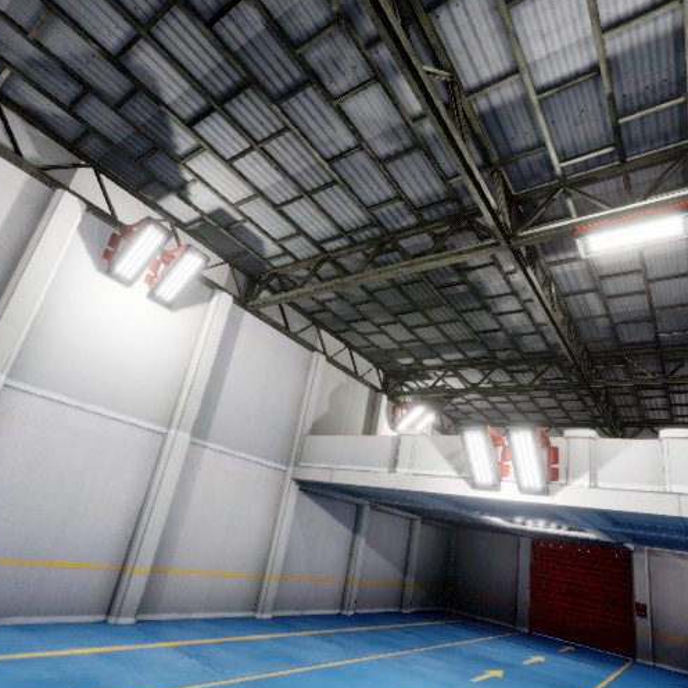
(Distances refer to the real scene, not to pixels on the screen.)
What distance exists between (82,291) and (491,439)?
945 cm

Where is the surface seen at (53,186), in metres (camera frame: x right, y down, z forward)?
(-5.91, -3.17, 9.44)

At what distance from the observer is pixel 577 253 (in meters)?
9.89

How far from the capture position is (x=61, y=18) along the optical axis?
7.29 m

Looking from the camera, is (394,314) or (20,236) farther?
(394,314)

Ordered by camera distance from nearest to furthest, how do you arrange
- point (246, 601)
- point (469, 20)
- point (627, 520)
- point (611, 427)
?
point (469, 20), point (627, 520), point (246, 601), point (611, 427)

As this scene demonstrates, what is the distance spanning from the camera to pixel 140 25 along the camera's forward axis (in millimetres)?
7167

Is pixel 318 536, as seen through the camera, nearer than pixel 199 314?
No

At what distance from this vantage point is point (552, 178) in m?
8.23

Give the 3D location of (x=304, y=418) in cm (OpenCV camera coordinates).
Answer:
(-124, 239, 1402)

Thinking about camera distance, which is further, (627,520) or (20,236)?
(627,520)

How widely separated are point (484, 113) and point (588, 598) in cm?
1883

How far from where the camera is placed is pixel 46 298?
905 cm

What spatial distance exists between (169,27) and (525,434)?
9.24 m

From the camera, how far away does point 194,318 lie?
11.6 meters

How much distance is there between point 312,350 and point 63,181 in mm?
8070

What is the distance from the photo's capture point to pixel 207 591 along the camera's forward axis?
1089 cm

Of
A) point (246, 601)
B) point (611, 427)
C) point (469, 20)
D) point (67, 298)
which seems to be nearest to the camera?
point (469, 20)

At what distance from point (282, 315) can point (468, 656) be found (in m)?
11.1

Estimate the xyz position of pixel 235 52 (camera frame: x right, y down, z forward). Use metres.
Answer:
(-1.69, -4.53, 7.28)

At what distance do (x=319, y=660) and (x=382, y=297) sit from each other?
9.22 metres

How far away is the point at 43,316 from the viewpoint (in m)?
8.97

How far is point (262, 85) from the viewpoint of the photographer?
25.3 feet
